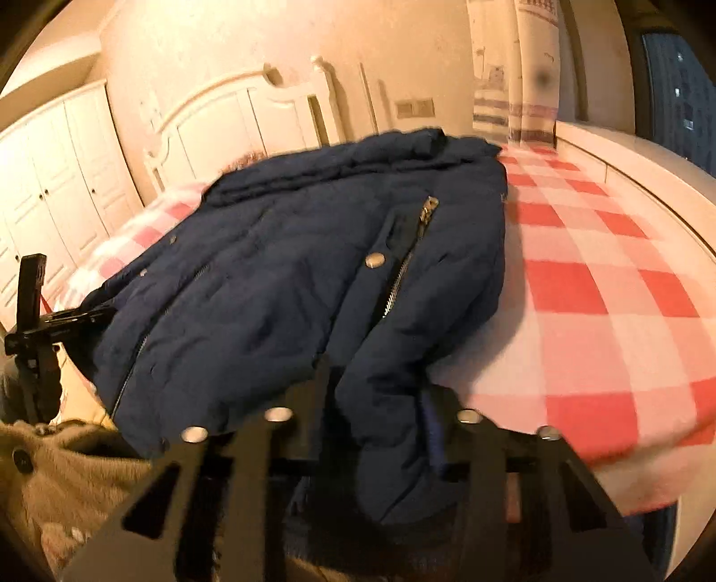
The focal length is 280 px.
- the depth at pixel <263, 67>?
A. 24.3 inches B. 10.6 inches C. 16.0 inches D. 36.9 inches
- D
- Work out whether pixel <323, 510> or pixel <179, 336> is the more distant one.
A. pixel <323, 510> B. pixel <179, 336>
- B
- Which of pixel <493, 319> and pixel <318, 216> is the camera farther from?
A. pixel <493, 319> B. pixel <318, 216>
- B
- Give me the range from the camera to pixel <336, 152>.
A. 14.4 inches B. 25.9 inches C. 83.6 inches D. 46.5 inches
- A
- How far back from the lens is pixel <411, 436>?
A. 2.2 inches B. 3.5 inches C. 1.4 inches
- B
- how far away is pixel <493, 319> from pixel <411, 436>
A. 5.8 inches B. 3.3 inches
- B
